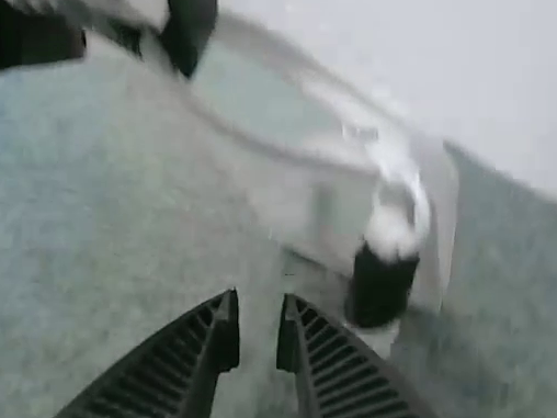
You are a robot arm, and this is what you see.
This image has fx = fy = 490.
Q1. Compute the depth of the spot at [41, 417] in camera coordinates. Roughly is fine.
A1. 23 cm

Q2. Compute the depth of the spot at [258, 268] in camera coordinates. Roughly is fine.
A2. 32 cm

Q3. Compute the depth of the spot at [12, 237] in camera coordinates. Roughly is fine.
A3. 31 cm

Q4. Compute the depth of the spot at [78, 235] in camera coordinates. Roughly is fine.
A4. 32 cm

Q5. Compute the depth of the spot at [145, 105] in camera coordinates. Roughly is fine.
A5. 45 cm

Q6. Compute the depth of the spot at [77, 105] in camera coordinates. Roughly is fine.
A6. 44 cm

